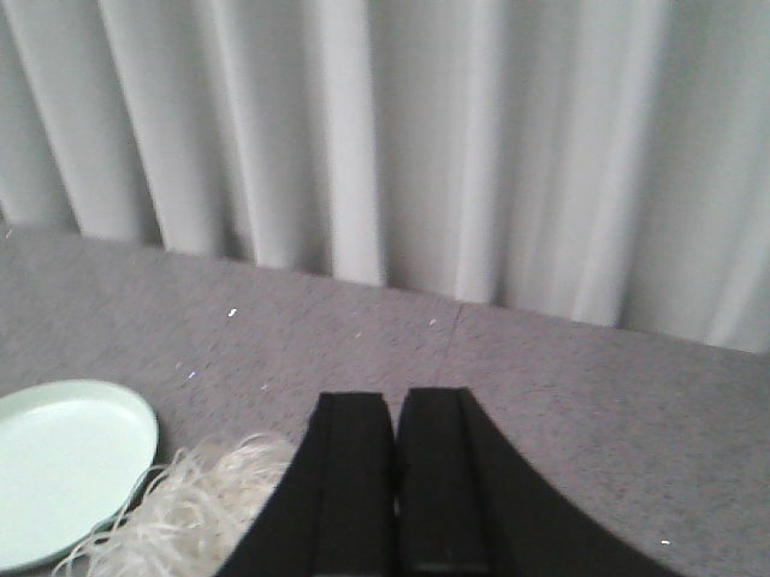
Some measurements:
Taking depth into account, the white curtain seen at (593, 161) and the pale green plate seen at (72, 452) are 21 inches apart.
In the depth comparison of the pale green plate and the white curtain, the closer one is the pale green plate.
